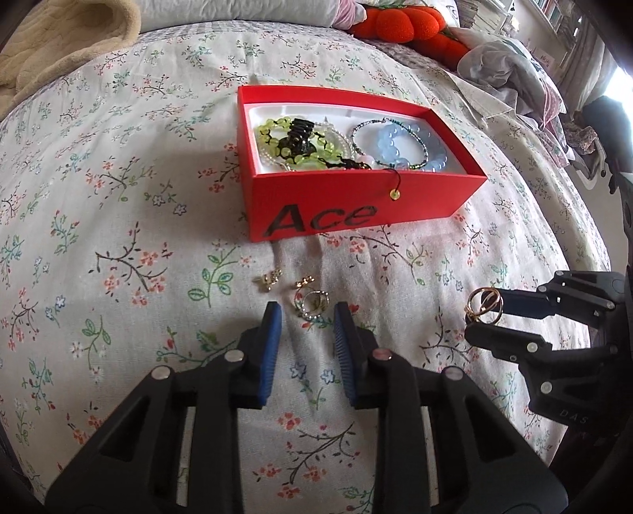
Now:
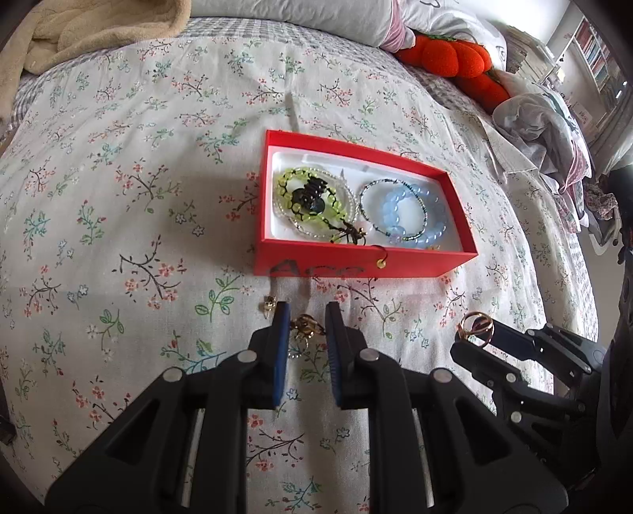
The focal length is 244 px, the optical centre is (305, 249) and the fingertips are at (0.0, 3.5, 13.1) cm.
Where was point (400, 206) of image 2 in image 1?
[396, 141]
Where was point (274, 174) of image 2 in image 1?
[254, 126]
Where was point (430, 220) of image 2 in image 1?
[429, 151]
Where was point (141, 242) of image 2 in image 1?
[118, 234]
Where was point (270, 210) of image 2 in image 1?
[257, 157]
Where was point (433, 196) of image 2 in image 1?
[424, 132]
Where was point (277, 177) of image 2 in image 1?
[258, 128]
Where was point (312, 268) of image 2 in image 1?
[318, 217]
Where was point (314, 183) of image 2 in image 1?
[301, 123]
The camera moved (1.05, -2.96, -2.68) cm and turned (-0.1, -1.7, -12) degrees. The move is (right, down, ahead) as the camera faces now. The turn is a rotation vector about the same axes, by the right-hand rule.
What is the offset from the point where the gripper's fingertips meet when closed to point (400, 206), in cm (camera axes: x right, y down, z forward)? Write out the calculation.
Same point in image 1: (396, 141)
Lens distortion: too large to triangulate
Depth ~ 18.6 cm
Right of the camera ~ 7.7 cm
Down from the camera ~ -3.5 cm
Offset = (right, down, depth) - fingertips = (7.7, -3.5, 18.6) - (0.0, 3.5, 13.1) = (7.7, -7.0, 5.5) cm
If I closed now, would that point be between the fingertips? no
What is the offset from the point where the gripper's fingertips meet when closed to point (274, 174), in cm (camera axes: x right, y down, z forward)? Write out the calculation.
Same point in image 1: (254, 126)
Lens distortion: too large to triangulate
Depth ~ 16.4 cm
Right of the camera ~ -2.2 cm
Down from the camera ~ -5.3 cm
Offset = (right, down, depth) - fingertips = (-2.2, -5.3, 16.4) - (0.0, 3.5, 13.1) = (-2.2, -8.8, 3.3) cm
If I closed now, would that point be between the fingertips? no
